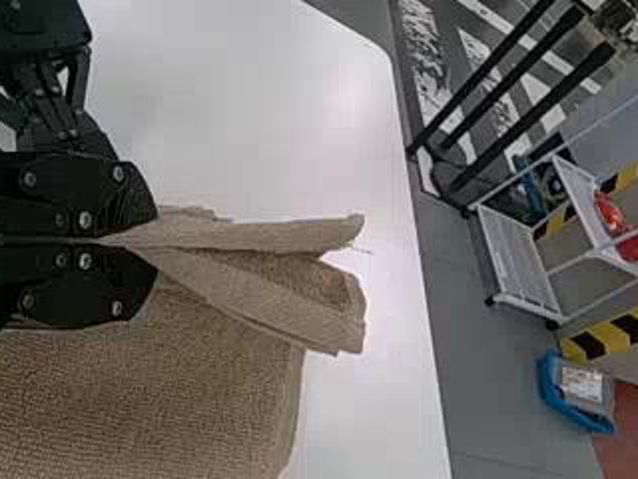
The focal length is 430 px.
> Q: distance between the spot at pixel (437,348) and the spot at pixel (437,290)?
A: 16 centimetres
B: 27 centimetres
B
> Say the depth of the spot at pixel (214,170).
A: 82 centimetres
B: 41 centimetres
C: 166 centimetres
B
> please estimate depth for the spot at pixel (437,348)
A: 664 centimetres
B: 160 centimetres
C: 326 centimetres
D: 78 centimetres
B
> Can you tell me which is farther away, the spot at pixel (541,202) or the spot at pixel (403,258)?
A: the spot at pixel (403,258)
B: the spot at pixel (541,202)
B
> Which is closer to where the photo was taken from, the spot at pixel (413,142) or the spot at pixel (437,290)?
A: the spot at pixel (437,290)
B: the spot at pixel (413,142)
A
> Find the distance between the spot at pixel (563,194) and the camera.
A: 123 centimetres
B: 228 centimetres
B
